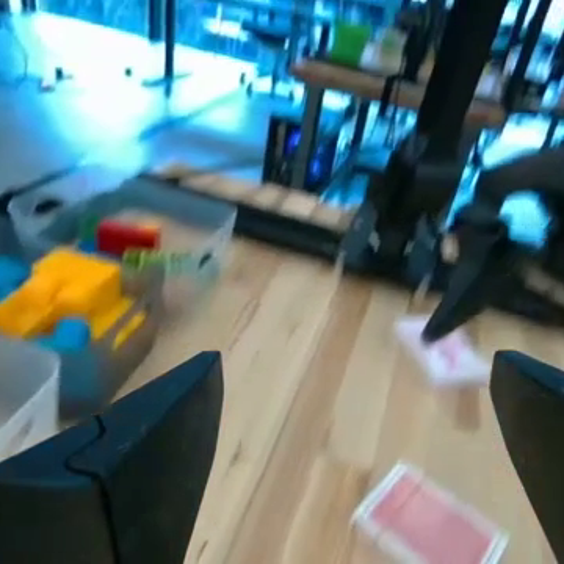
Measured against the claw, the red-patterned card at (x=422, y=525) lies right.
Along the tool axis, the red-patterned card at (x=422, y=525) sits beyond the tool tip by 189 millimeters.
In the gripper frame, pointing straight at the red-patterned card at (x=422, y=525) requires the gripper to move down.
